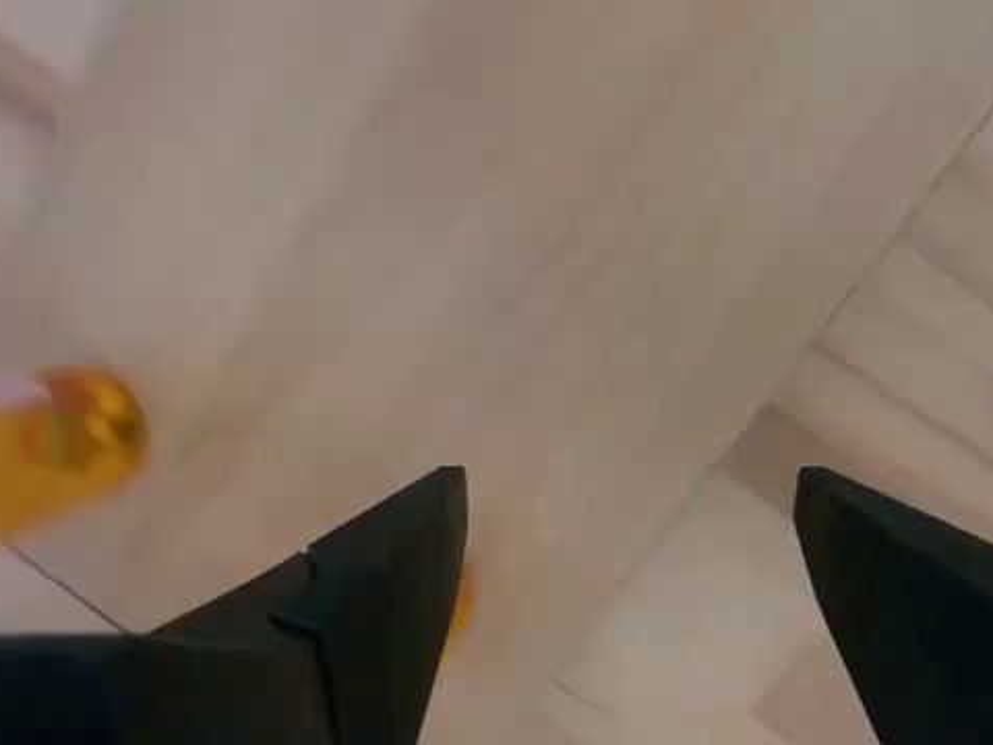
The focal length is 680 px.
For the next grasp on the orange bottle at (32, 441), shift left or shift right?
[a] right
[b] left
b
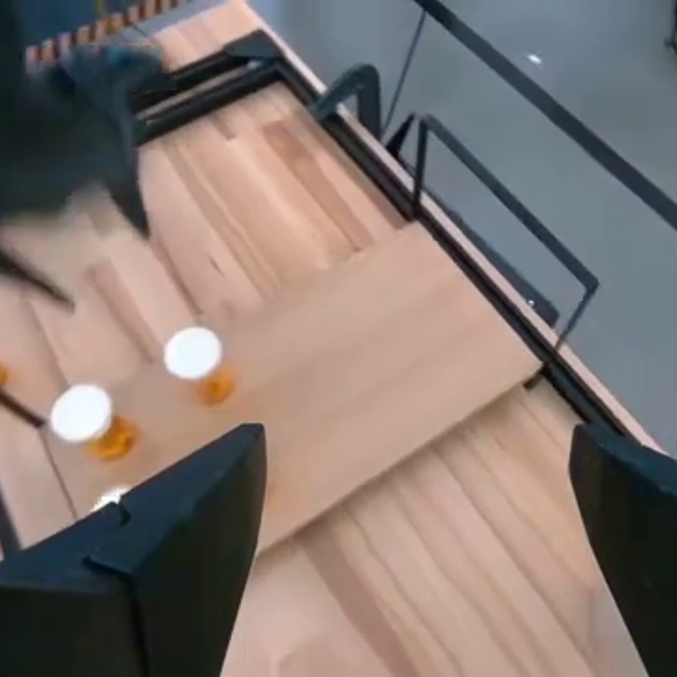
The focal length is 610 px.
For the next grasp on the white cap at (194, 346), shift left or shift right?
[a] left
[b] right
a
